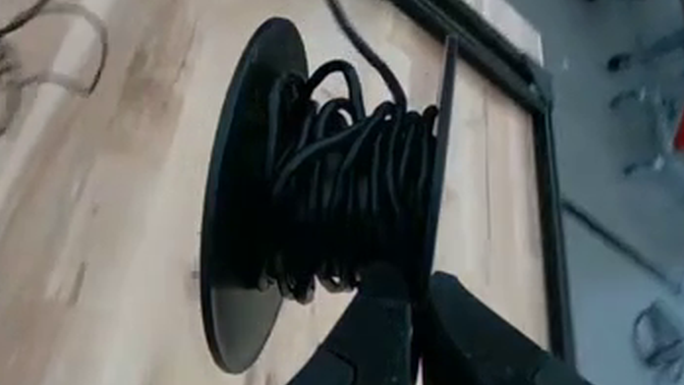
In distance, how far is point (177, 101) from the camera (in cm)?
45.1

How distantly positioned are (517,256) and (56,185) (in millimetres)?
476

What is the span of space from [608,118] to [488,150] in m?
2.715

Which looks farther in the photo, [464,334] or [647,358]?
[647,358]

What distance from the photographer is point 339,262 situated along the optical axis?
124 mm

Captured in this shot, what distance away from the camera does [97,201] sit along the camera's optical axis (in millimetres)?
385

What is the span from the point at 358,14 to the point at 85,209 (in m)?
0.363

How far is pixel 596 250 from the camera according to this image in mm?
2567

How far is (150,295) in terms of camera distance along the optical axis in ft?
1.269

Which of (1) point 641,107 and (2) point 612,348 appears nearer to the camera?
(2) point 612,348

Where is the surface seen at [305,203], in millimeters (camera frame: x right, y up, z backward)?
(-7, -2, -124)

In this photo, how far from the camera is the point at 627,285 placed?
104.20 inches

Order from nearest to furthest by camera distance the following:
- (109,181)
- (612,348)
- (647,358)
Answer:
(109,181)
(612,348)
(647,358)

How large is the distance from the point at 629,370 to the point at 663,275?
71.2 centimetres

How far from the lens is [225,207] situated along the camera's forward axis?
0.115 m

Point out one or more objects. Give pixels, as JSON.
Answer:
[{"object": "wound cord", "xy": [356, 268]}]

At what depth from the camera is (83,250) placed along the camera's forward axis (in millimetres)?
369

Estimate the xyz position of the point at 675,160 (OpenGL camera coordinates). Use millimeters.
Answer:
(1603, 156, -3017)
